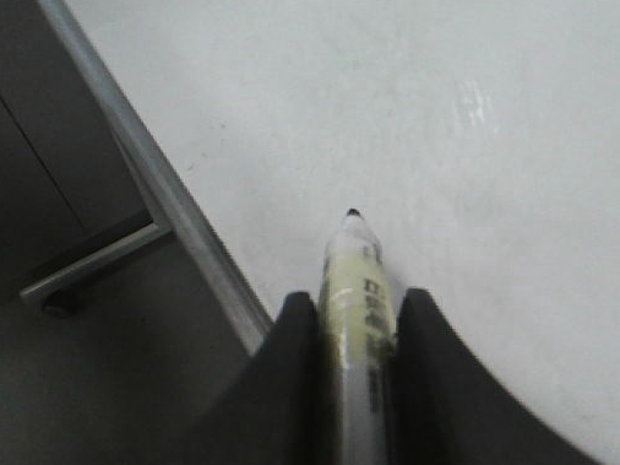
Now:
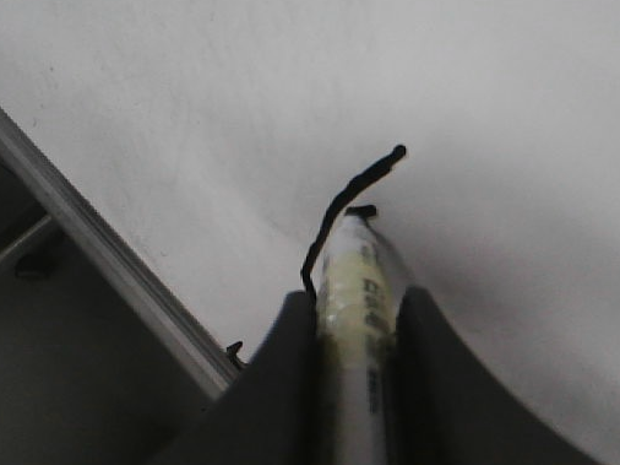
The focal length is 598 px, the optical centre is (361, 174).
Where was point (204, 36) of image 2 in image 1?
[378, 125]
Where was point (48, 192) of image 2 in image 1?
[187, 227]
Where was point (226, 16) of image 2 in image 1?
[403, 114]
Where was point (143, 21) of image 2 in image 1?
[324, 104]
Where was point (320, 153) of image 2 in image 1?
[465, 240]
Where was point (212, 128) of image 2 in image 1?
[366, 201]
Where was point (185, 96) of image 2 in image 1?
[347, 170]
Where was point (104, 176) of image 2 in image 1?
[247, 223]
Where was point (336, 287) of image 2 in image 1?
moved
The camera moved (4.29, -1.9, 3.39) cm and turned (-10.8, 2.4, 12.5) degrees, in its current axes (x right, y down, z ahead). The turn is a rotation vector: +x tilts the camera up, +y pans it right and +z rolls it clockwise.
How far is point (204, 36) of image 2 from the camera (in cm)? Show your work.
Match in image 1: (378, 125)
Lens distortion: small
With the camera's turn undone = (378, 125) rotated by (10.8, -2.4, -12.5) degrees = (329, 9)
Parallax in x = 329 - 204 = 125 px
Pixels from centre = 329 - 361 = -32 px
Depth = (focal length * move right - pixels from centre * move ahead) / parallax = (598 * 4.29 - (-32) * 3.39) / 125 = (2565.42 - (-108.48)) / 125 = 2673.9 / 125 = 21.4 cm
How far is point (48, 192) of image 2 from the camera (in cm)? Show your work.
Match in image 1: (187, 227)
Lens distortion: small
With the camera's turn undone = (187, 227) rotated by (10.8, -2.4, -12.5) degrees = (164, 154)
Parallax in x = 164 - 48 = 116 px
Pixels from centre = 164 - 361 = -197 px
Depth = (focal length * move right - pixels from centre * move ahead) / parallax = (598 * 4.29 - (-197) * 3.39) / 116 = (2565.42 - (-667.83)) / 116 = 3233.25 / 116 = 27.9 cm
